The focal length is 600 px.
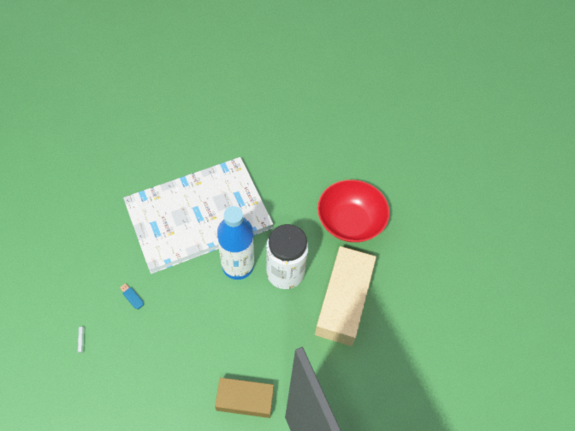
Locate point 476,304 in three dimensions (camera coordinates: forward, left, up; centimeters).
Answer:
(106.1, -32.9, -15.6)

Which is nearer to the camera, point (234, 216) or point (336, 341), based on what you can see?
point (234, 216)

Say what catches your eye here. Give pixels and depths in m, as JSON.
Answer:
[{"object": "bowl", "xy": [352, 210], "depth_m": 1.142}, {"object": "jar", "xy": [287, 256], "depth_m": 0.953}, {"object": "box", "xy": [346, 296], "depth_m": 1.009}, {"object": "book", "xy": [192, 213], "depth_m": 1.112}]

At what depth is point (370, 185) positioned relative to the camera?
3.694ft

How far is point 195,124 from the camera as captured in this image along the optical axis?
1.236m

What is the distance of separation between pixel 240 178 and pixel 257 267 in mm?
184

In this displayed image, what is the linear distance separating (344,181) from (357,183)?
2.5 centimetres

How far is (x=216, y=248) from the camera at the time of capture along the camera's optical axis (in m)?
1.096

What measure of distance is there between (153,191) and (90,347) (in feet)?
1.023

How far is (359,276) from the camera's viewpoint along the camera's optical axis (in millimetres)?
1028

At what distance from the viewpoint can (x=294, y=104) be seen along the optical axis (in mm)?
1270

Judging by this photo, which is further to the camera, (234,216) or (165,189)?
(165,189)

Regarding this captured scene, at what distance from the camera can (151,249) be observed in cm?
107.2

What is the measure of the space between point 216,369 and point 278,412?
12.3 cm

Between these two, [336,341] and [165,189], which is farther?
[165,189]

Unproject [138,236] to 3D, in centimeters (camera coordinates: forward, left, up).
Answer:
(108.4, 27.3, -3.8)

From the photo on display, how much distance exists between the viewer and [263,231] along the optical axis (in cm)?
111.7

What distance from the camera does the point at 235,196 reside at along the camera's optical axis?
3.718 feet
